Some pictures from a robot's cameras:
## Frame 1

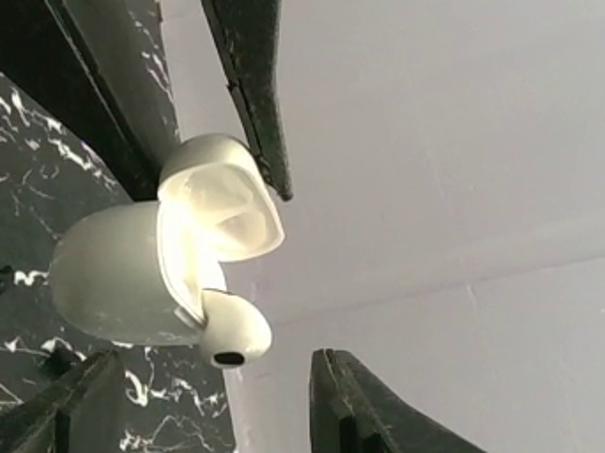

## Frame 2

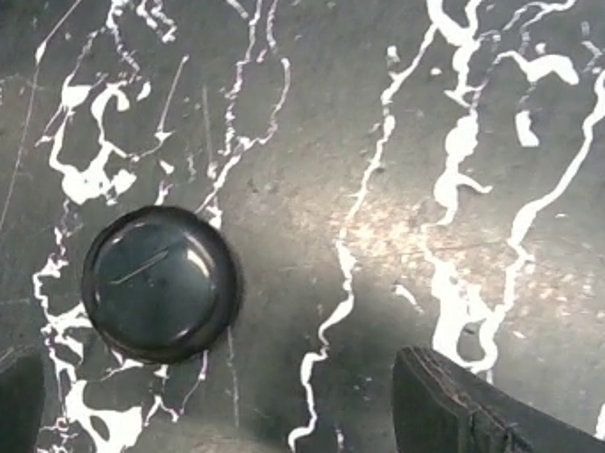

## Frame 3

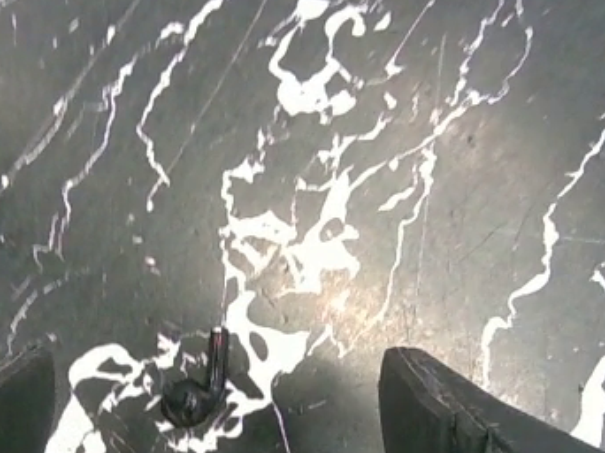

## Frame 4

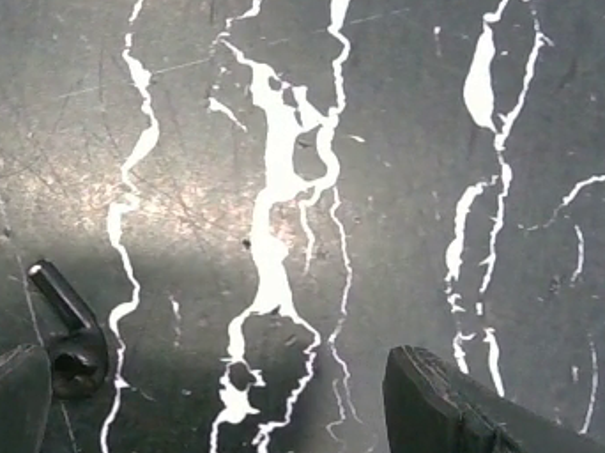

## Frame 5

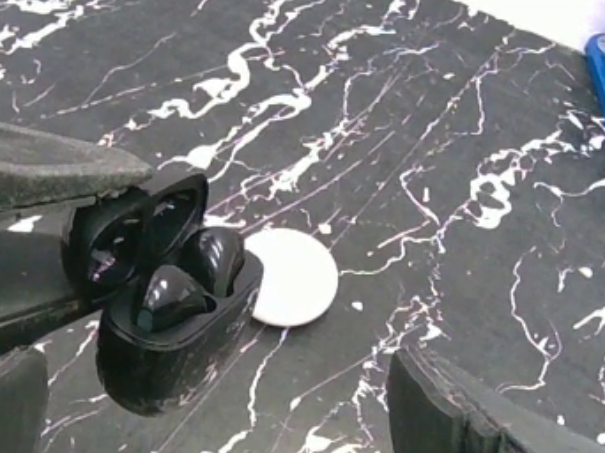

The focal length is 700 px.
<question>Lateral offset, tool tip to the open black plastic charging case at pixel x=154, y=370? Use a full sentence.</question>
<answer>Measured left/right from the fingertips, the open black plastic charging case at pixel x=154, y=370 sits 1.2 centimetres to the left.</answer>
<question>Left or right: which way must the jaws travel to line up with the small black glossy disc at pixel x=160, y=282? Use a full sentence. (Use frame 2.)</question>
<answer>The side of the gripper that the small black glossy disc at pixel x=160, y=282 is on is the left.</answer>
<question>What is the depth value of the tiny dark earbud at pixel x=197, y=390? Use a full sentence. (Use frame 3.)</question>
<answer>Measured from the camera, the tiny dark earbud at pixel x=197, y=390 is 21.5 centimetres away.</answer>
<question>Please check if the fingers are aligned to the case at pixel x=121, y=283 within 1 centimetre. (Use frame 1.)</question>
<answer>nope</answer>
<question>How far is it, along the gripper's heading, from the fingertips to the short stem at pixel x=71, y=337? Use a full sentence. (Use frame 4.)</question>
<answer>Moving straight along its axis, the tool tip reaches the level of the short stem at pixel x=71, y=337 after 1.3 centimetres.</answer>
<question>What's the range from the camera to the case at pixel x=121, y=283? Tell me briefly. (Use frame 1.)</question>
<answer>The case at pixel x=121, y=283 sits 13.3 centimetres from the camera.</answer>
